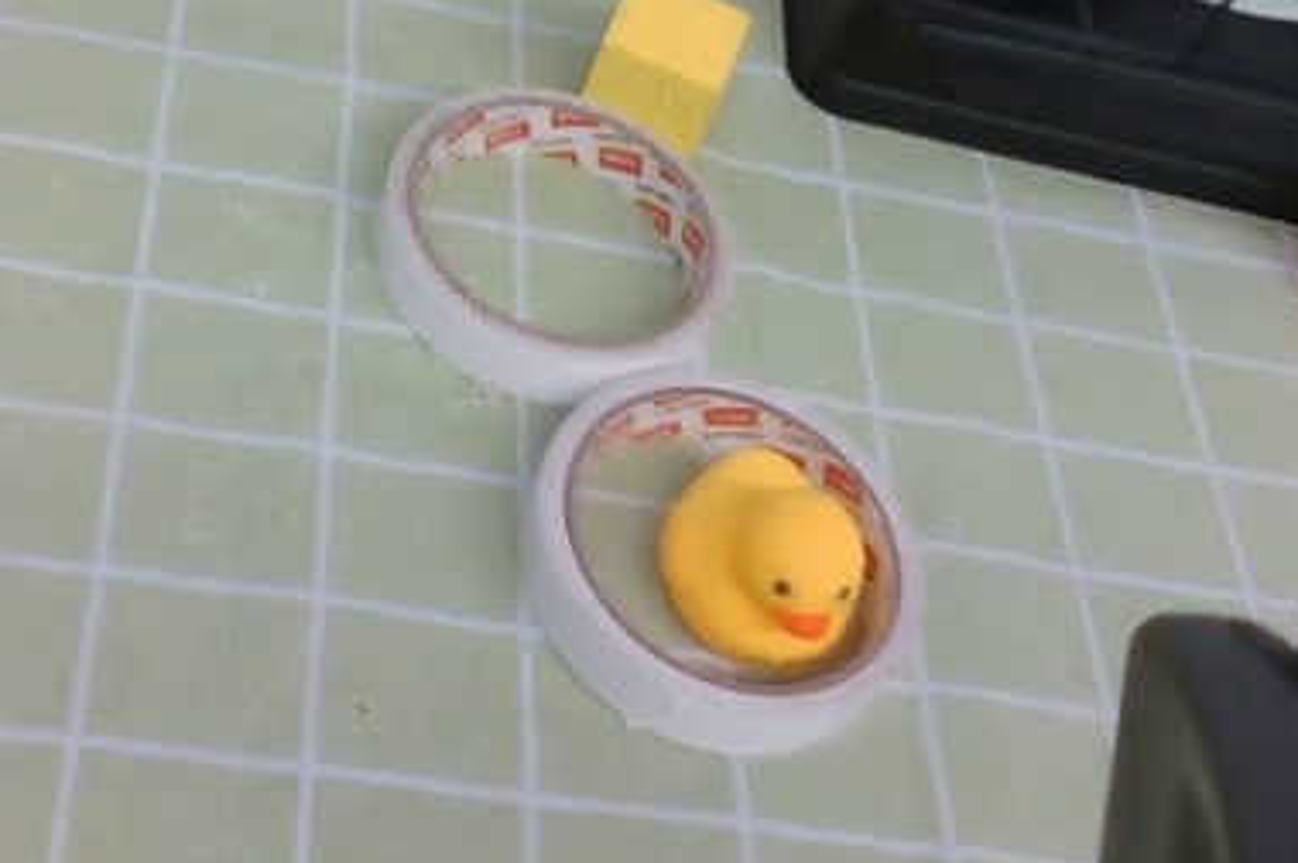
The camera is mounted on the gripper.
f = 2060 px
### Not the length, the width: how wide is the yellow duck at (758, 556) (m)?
Around 0.048 m, I'd say.

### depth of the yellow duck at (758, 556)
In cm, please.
I'd say 46.3 cm.

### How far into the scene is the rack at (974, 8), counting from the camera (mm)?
Approximately 609 mm.

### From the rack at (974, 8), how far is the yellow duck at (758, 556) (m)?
Somewhere around 0.219 m.

